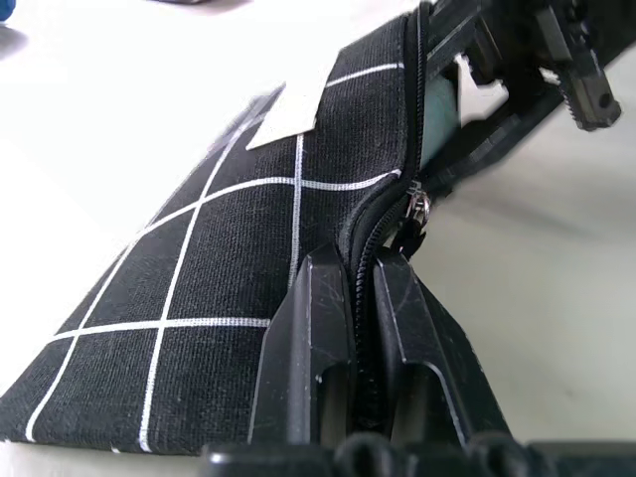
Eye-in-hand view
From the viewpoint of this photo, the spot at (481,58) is 15.7 centimeters away.
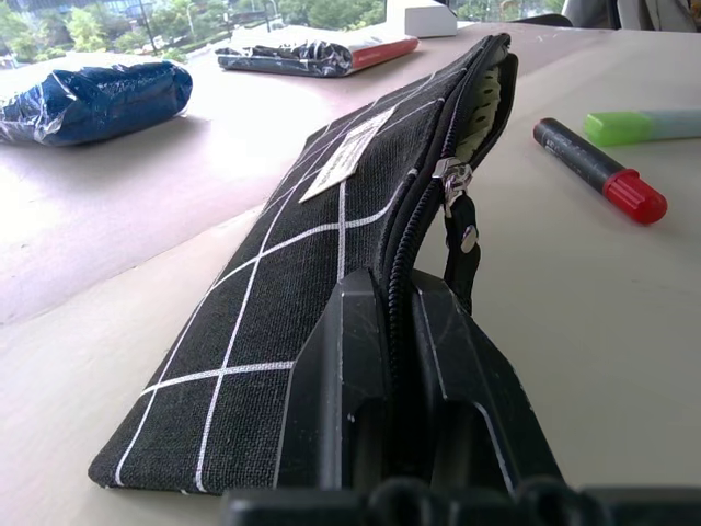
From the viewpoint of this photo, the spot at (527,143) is 30.3 centimeters away.
